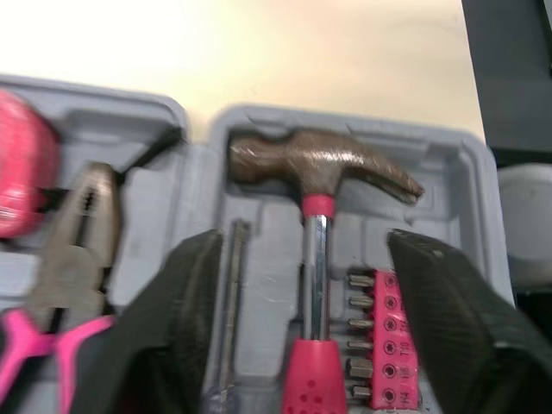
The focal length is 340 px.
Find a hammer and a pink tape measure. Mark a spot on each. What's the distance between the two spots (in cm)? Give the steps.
Hammer: pixel (318, 167), depth ≈ 13.4 cm
Pink tape measure: pixel (19, 177), depth ≈ 12.1 cm
Offset across the image ≈ 11.0 cm
Depth offset = 13.4 − 12.1 = 1.3 cm
Straight-line distance = √(offset across the image² + depth offset²) = √(11.0² + 1.3²) = 11.1 cm
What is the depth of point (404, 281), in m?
0.101
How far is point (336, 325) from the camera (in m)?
0.127
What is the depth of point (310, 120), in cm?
13.9
